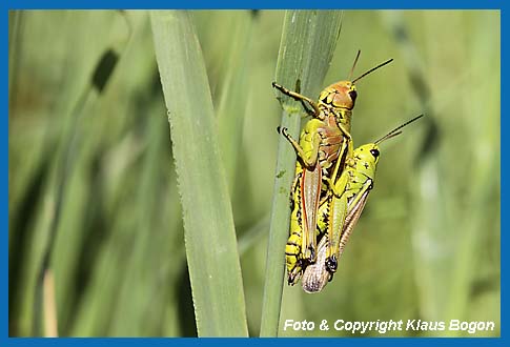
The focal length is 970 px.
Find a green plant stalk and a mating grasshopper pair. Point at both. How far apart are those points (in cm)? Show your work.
Green plant stalk: pixel (201, 181), depth ≈ 13.3 cm
Mating grasshopper pair: pixel (327, 182), depth ≈ 15.9 cm
Offset in the image plane ≈ 1.9 cm
Depth offset = 15.9 - 13.3 = 2.6 cm
Straight-line distance = √(offset in the image plane² + depth offset²) = √(1.9² + 2.6²) = 3.2 cm
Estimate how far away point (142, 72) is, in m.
0.19
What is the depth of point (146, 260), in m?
0.17
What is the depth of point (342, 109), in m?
0.16
